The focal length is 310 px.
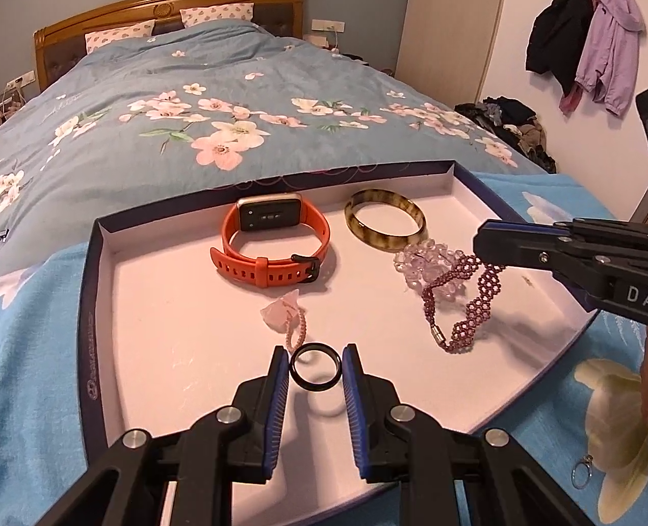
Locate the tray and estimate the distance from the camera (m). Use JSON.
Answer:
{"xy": [87, 304], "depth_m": 0.122}

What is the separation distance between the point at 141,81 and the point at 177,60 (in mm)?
478

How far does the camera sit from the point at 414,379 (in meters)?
0.146

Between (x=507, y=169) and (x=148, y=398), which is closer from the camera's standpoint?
(x=148, y=398)

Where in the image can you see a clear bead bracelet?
(422,265)

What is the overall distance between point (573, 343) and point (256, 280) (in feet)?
0.620

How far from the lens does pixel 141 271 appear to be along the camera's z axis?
0.562 ft

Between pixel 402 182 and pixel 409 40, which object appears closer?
pixel 402 182

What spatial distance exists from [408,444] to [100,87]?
1.040m

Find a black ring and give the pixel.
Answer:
(314,366)

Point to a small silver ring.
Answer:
(581, 472)

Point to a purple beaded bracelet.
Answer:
[461, 304]

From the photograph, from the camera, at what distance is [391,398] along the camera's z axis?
88 mm

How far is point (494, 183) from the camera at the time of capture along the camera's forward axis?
304mm

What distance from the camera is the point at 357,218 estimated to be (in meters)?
0.229

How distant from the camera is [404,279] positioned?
0.193 meters

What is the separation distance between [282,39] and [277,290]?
1.797 meters

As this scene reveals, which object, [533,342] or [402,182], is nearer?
[533,342]

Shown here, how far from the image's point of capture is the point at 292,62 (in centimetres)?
104.5

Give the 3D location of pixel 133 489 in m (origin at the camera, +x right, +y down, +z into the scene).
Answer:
(-0.041, 0.049, 0.045)

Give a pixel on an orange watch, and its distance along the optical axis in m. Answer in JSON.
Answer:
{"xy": [272, 247], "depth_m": 0.199}

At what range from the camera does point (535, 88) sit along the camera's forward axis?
1216mm

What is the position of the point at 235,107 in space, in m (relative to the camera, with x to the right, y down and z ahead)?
(-0.188, -0.340, 0.606)
